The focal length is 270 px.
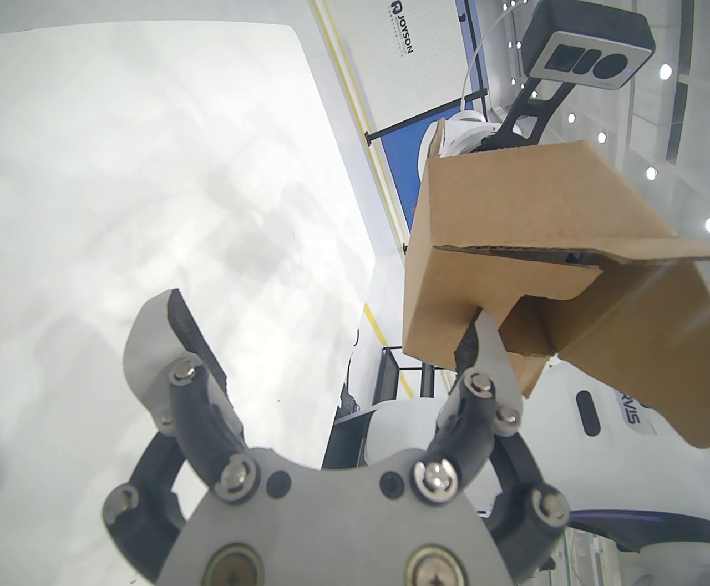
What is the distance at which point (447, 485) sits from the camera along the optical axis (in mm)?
55

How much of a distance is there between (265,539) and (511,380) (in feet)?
0.282

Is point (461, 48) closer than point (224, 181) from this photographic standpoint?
No

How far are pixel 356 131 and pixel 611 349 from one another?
3064mm

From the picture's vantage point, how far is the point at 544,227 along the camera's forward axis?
0.088 m

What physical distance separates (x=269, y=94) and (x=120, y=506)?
20.81 inches

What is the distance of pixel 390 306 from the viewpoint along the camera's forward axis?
111.48 inches

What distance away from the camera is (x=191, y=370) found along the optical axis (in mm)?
75

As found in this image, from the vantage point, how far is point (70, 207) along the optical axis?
180 mm

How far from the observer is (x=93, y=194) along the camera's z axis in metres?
0.196

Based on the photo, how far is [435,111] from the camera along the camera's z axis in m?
2.552

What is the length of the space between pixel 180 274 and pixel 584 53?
34.0cm

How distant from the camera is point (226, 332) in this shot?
299 mm

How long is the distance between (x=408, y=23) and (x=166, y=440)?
10.689 feet

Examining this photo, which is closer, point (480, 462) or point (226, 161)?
point (480, 462)

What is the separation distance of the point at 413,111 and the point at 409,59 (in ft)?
1.431

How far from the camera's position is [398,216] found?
343.4 cm

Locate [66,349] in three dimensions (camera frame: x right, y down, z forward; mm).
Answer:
(-186, 35, 170)

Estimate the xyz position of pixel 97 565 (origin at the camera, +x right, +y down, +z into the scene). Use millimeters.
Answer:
(-166, 184, 155)

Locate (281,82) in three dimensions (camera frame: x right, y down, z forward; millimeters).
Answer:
(-102, -382, 454)

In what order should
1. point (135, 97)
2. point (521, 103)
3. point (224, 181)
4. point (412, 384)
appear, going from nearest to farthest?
point (521, 103) < point (135, 97) < point (224, 181) < point (412, 384)

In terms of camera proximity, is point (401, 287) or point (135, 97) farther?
point (401, 287)

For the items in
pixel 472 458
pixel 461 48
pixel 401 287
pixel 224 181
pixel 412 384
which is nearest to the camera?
pixel 472 458
